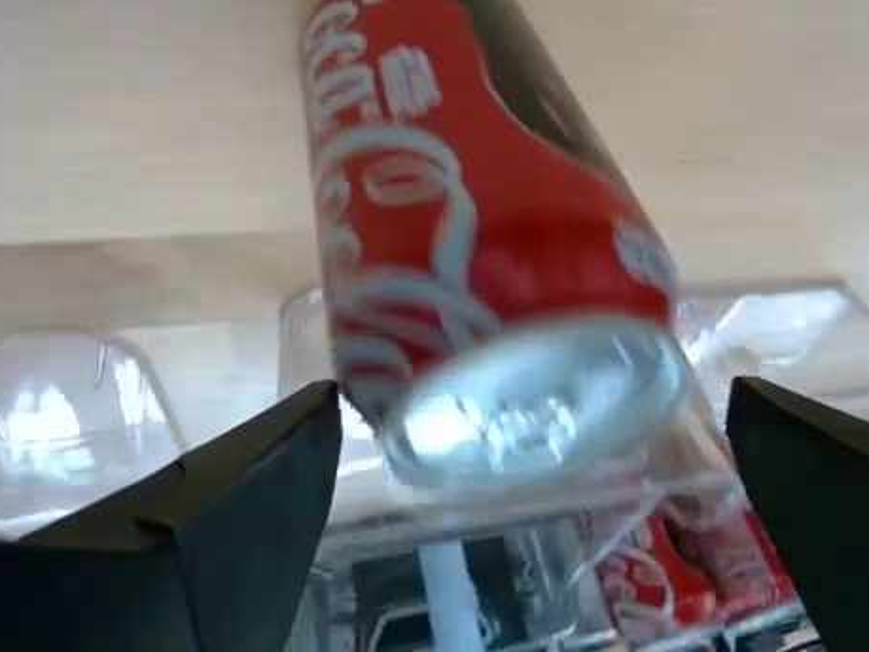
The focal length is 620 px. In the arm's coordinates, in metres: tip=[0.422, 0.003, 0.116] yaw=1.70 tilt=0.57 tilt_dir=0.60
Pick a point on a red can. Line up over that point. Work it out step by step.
Red can: at (474, 235)
Where the gripper would land: (524, 417)
Offset right in the picture ≈ -0.004 m
Offset up in the picture ≈ 0.029 m
Picture right, in the arm's axes = (cos(yaw), sin(yaw)) = (cos(1.70), sin(1.70)) = (-0.129, 0.992)
Picture up, in the arm's axes = (-sin(yaw), cos(yaw)) = (-0.992, -0.129)
Move = offset right · picture right + offset up · picture up = -0.004 · (-0.129, 0.992) + 0.029 · (-0.992, -0.129) = (-0.028, -0.008) m
Target = tip + move = (0.422, 0.003) + (-0.028, -0.008) = (0.394, -0.005) m
Distance to move = √((-0.028)² + (-0.008)²) = 0.029 m
Lined up before moving (within 0.02 m)? 0.029 ≥ 0.02, so no
